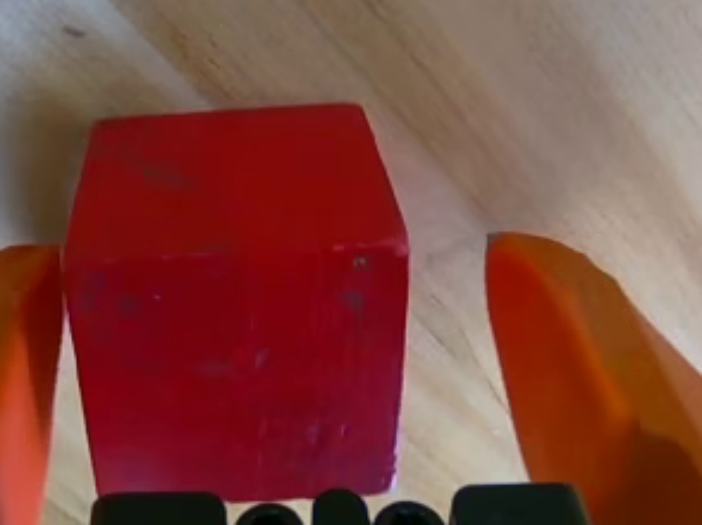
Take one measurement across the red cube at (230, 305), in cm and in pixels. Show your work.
True size ≈ 3.9 cm
Opposite edges: (69, 315), (408, 295)
Size in the image = √((408 − 69)² + (315 − 295)²) = 340 px
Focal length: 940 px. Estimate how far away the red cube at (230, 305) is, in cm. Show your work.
Depth = focal length × true size ÷ size in the image = 940 × 3.9 ÷ 340 = 10.8 cm
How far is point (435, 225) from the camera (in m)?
0.152
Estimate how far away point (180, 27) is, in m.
0.134
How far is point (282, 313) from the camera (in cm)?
11.0
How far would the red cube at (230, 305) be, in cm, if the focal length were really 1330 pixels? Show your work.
Depth = focal length × true size ÷ size in the image = 1330 × 3.9 ÷ 340 = 15.3 cm
